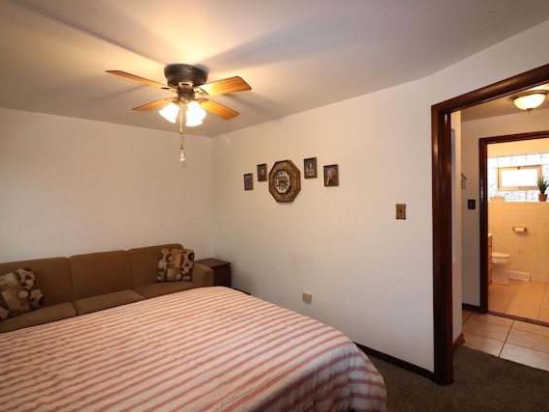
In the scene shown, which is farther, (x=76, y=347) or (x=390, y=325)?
(x=390, y=325)

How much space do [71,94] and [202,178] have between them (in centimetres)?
193

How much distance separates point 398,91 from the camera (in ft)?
7.27

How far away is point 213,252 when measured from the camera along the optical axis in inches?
169

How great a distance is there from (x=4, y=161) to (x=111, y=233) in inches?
45.8

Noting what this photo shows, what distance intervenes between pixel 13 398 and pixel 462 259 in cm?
408

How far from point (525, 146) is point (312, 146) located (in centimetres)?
413

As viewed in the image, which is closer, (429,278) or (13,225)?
(429,278)

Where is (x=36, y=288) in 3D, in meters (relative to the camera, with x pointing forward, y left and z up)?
(2.58, 2.11, -0.74)

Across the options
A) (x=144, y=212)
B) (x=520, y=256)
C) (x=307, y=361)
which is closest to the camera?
(x=307, y=361)

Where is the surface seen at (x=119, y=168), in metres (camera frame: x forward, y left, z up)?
(3.42, 1.85, 0.45)

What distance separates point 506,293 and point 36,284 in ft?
18.5

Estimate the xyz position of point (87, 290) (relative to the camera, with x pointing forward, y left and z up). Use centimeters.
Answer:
(293, 190, -86)

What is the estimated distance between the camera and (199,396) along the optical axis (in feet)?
3.78

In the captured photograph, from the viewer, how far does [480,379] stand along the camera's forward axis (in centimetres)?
210

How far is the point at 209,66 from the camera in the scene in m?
1.88

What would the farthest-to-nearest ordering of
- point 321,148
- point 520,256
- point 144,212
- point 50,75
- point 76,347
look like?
point 520,256 > point 144,212 > point 321,148 > point 50,75 > point 76,347

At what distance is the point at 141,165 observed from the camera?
3585mm

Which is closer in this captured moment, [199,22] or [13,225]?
[199,22]

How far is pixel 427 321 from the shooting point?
2.13m

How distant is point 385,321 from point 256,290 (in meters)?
1.76

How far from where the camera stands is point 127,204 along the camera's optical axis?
3.49 m

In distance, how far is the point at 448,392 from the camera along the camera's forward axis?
6.50 ft
